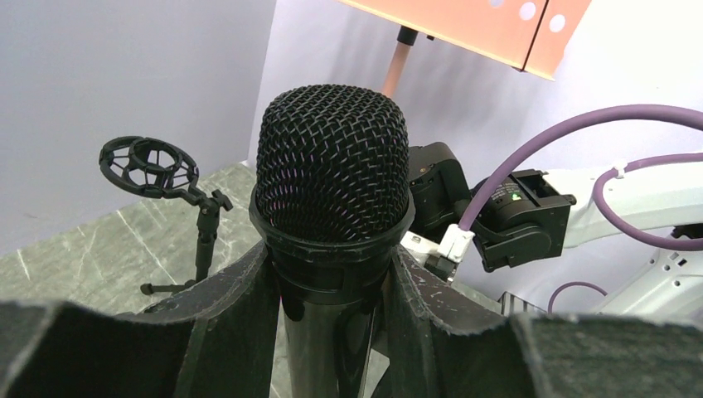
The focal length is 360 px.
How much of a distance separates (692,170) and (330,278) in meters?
0.38

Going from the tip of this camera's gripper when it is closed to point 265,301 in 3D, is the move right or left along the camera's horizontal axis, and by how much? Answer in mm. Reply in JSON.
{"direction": "left", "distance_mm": 20}

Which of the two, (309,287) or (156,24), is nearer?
(309,287)

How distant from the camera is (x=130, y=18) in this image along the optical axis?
0.52 m

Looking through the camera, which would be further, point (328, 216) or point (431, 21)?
point (431, 21)

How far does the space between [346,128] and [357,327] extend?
7.3 centimetres

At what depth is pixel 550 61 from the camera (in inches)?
17.59

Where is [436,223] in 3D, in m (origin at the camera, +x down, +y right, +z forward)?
(0.019, 0.072, 0.300)

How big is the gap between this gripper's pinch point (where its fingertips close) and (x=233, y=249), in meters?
0.54

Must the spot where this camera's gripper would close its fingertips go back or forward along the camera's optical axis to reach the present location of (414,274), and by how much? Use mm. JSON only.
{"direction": "back", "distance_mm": 48}

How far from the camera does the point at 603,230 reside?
31.6 cm

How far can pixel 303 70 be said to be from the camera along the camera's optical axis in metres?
0.80

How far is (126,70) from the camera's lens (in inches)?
21.54

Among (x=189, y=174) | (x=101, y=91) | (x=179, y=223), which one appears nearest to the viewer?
(x=189, y=174)

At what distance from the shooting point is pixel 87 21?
47.0cm

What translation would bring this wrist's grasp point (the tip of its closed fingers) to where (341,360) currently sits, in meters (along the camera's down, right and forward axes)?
(0.042, 0.003, -0.016)

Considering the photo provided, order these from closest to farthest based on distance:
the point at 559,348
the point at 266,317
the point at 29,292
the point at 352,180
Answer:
the point at 559,348
the point at 352,180
the point at 266,317
the point at 29,292

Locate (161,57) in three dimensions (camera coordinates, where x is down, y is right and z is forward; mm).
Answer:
(-239, -315, 589)

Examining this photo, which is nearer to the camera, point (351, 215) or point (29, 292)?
point (351, 215)

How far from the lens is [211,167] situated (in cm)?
83.2

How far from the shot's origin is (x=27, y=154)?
478mm

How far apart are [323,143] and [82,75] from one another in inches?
22.55

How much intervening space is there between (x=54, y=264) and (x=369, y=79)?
626mm

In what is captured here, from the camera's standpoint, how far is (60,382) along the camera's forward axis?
0.122ft

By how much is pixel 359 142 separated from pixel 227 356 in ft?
0.19

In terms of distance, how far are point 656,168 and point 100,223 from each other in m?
0.76

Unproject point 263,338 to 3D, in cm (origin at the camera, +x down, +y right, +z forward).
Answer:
(4.2, -2.7, 10.9)
